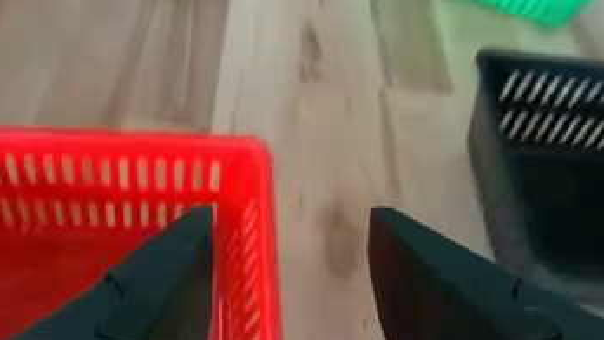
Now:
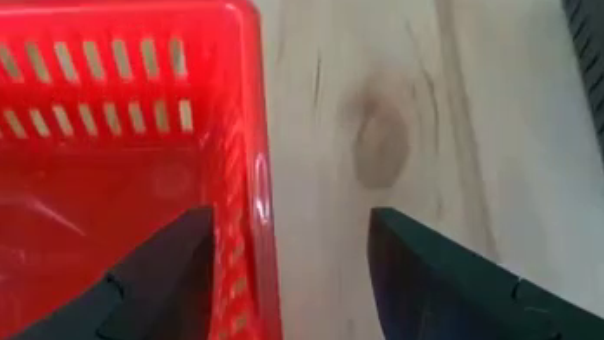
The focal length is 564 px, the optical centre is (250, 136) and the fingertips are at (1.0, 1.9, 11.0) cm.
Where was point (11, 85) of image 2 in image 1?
[91, 187]
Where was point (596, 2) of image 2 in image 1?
[485, 155]
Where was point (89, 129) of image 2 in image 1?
[143, 221]
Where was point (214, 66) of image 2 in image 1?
[236, 183]
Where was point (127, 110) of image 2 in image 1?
[173, 209]
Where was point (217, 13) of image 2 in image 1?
[239, 147]
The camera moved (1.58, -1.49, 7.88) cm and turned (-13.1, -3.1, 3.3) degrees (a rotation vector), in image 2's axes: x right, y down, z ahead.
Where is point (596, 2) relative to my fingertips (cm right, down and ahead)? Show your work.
Match in image 1: (485, 155)
Lens distortion: small
Without the rotation = (485, 155) rotated by (13.1, 3.1, -3.3) degrees = (524, 8)
Shift in x = 524 − 596 = -72 px
Pixels from centre = 524 − 250 = 274 px
Depth = (focal length × move right − pixels from centre × move ahead) / shift = (564 × 1.58 − 274 × 7.88) / (-72) = (891.12 − 2159.12) / (-72) = -1268 / (-72) = 17.6 cm
Right of the camera = (x − centre x) × depth / focal length = (596 − 250) × 17.6 / 564 = 10.8 cm
Down from the camera = (y − centre y) × depth / focal length = (2 − 136) × 17.6 / 564 = -4.2 cm
From the fingertips = (right, down, depth) − fingertips = (10.8, -4.2, 17.6) − (1.0, 1.9, 11.0) = (9.8, -6.1, 6.6) cm
If I closed now, would that point be between the fingertips? no
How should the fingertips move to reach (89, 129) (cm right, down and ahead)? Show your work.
Match in image 1: (143, 221)
Lens distortion: small
Without the rotation = (143, 221) rotated by (13.1, 3.1, -3.3) degrees = (177, 96)
Shift in x = 177 − 89 = 88 px
Pixels from centre = 177 − 250 = -73 px
Depth = (focal length × move right − pixels from centre × move ahead) / shift = (564 × 1.58 − (-73) × 7.88) / 88 = (891.12 − (-575.24)) / 88 = 1466.36 / 88 = 16.7 cm
Right of the camera = (x − centre x) × depth / focal length = (89 − 250) × 16.7 / 564 = -4.8 cm
Down from the camera = (y − centre y) × depth / focal length = (129 − 136) × 16.7 / 564 = -0.2 cm
From the fingertips = (right, down, depth) − fingertips = (-4.8, -0.2, 16.7) − (1.0, 1.9, 11.0) = (-5.8, -2.1, 5.7) cm
If I closed now, would that point be between the fingertips? no
